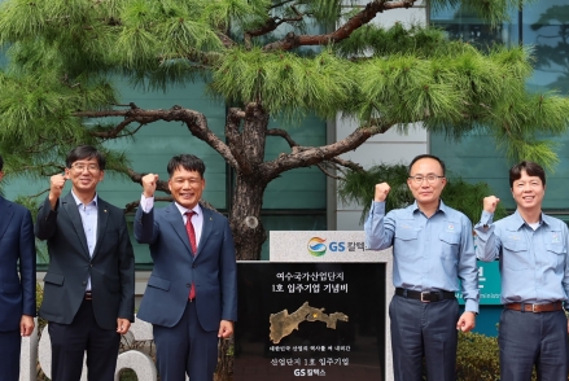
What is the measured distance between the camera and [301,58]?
489 cm

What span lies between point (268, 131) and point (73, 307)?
99.9 inches

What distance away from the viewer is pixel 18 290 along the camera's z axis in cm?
456

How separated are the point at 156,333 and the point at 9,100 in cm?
165

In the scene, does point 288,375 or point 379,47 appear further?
point 379,47

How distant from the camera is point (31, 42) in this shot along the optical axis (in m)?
5.45

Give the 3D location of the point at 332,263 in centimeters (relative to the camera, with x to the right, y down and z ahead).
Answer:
(29, 44, 527)

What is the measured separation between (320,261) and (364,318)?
17.2 inches

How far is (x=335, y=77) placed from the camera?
4.80m

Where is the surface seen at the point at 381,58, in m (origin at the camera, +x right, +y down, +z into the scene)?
(0.55, -0.75, 4.98)

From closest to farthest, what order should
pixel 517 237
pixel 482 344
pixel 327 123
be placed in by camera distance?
pixel 517 237
pixel 482 344
pixel 327 123

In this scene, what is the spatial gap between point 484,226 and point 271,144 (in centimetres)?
411

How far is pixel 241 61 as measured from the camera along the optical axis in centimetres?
482

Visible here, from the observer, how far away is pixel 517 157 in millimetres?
5368

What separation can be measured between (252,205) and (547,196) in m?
3.70

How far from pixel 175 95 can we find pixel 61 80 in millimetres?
2706

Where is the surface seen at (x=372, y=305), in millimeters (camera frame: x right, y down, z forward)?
(535, 696, 5272)

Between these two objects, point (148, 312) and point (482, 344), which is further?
point (482, 344)

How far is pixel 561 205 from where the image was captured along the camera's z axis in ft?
27.7

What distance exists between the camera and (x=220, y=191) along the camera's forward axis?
8.37 metres

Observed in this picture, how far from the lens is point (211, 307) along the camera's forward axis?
466cm

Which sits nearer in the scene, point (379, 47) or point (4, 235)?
point (4, 235)

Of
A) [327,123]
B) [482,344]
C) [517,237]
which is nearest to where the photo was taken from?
[517,237]
